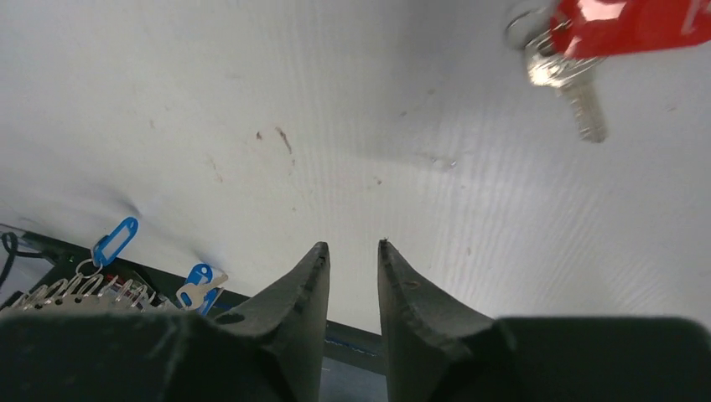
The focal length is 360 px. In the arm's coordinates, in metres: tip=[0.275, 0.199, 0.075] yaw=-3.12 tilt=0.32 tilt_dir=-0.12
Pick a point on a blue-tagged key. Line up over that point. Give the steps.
Blue-tagged key: pixel (110, 246)
Spot straight below the gripper: (387, 161)
Error right in the image ≈ -0.237 m
Error up in the image ≈ -0.137 m
Image right, in the arm's axes = (cos(yaw), sin(yaw)) = (cos(-3.12), sin(-3.12)) = (-1.000, -0.022)
Image up, in the arm's axes = (-sin(yaw), cos(yaw)) = (0.022, -1.000)
Move = error right × image right + error up × image up = -0.237 × (-1.000, -0.022) + (-0.137) × (0.022, -1.000) = (0.234, 0.142) m
Goal = tip + move = (0.275, 0.199) + (0.234, 0.142) = (0.509, 0.341) m
Length of the move = √(0.234² + 0.142²) = 0.274 m
Lined up to begin with (within 0.02 m)? 0.274 ≥ 0.02, so no
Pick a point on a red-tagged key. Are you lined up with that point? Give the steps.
Red-tagged key: pixel (610, 27)
Spot straight below the gripper: (387, 161)
Error right in the image ≈ 0.068 m
Error up in the image ≈ 0.078 m
Image right, in the arm's axes = (cos(yaw), sin(yaw)) = (cos(-3.12), sin(-3.12)) = (-1.000, -0.022)
Image up, in the arm's axes = (-sin(yaw), cos(yaw)) = (0.022, -1.000)
Move = error right × image right + error up × image up = 0.068 × (-1.000, -0.022) + 0.078 × (0.022, -1.000) = (-0.066, -0.079) m
Goal = tip + move = (0.275, 0.199) + (-0.066, -0.079) = (0.209, 0.120) m
Length of the move = √((-0.066)² + (-0.079)²) = 0.103 m
Lined up (within 0.02 m)? 0.103 ≥ 0.02, so no
